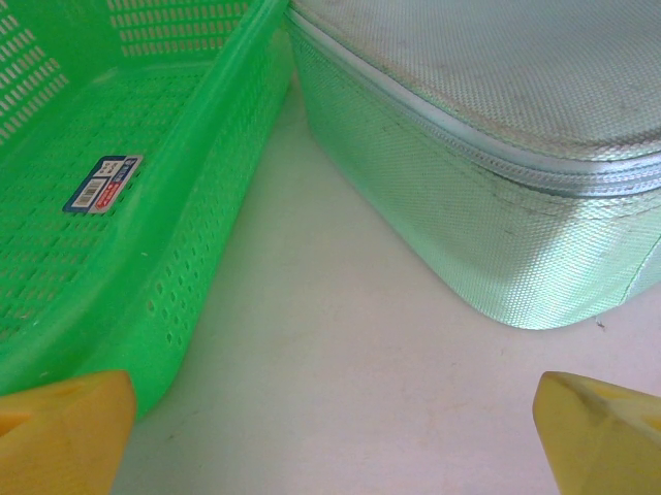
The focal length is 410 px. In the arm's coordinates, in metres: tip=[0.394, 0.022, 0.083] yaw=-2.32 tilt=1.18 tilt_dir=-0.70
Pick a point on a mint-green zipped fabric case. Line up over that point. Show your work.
Mint-green zipped fabric case: at (496, 155)
Going straight down, the gripper lands at: (356, 464)
Offset right in the image: about 0.050 m
Offset up in the image: about 0.063 m
Image right, in the arm's axes = (cos(yaw), sin(yaw)) = (cos(-2.32), sin(-2.32)) = (-0.681, -0.732)
Image up, in the arm's axes = (-sin(yaw), cos(yaw)) = (0.732, -0.681)
Move = offset right * image right + offset up * image up = 0.050 * (-0.681, -0.732) + 0.063 * (0.732, -0.681) = (0.012, -0.080) m
Target = tip + move = (0.394, 0.022) + (0.012, -0.080) = (0.406, -0.058) m
Distance to move = sqrt(0.012^2 + (-0.080)^2) = 0.081 m
Lined up already (within 0.02 m)? 0.081 >= 0.02, so no
